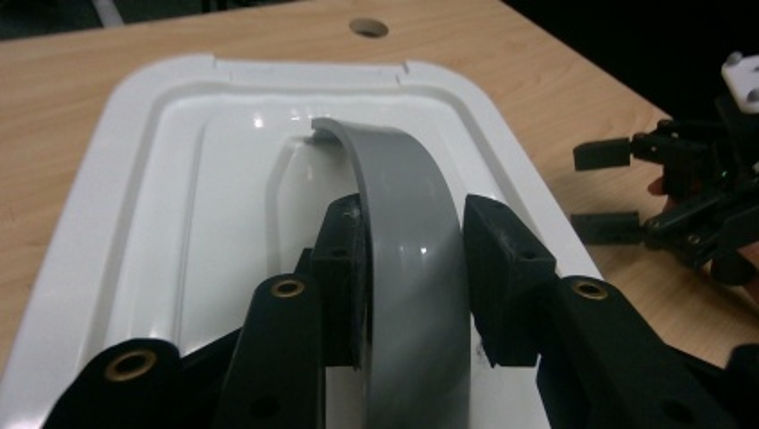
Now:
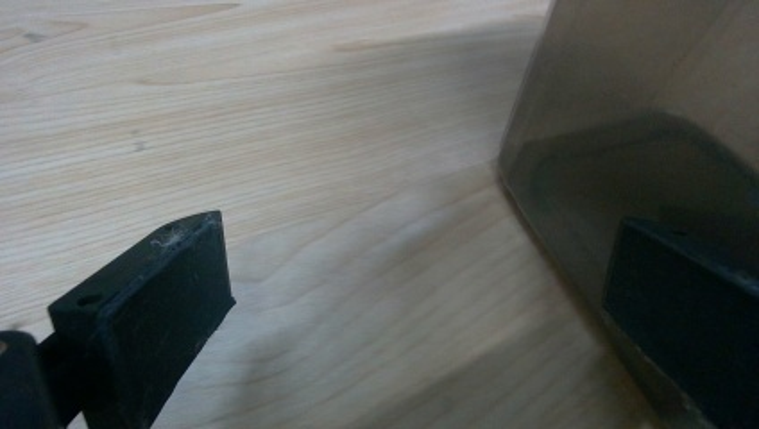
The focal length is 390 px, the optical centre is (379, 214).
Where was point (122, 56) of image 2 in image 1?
[19, 224]
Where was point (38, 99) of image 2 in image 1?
out of view
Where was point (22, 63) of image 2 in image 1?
out of view
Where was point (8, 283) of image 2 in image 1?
out of view
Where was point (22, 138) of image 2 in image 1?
out of view
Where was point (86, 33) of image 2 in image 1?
out of view
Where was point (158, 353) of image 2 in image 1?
on the gripper
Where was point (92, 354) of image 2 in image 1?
on the gripper
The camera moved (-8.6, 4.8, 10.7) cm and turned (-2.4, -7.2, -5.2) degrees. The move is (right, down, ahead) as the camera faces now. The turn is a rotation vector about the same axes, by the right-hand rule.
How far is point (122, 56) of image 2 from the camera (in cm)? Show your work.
Match in image 1: (19, 224)
Lens distortion: small
Without the rotation = (19, 224) rotated by (2.4, 7.2, 5.2) degrees = (101, 180)
Parallax in y = 180 - 56 = 124 px
Pixels from centre = 180 - 214 = -34 px
Depth = (focal length * move down - pixels from centre * move ahead) / parallax = (390 * 4.8 - (-34) * 10.7) / 124 = (1872 - (-363.8)) / 124 = 2235.8 / 124 = 18.0 cm
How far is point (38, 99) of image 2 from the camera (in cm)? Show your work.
Match in image 1: out of view, so can't triangulate
Depth: about 15.6 cm
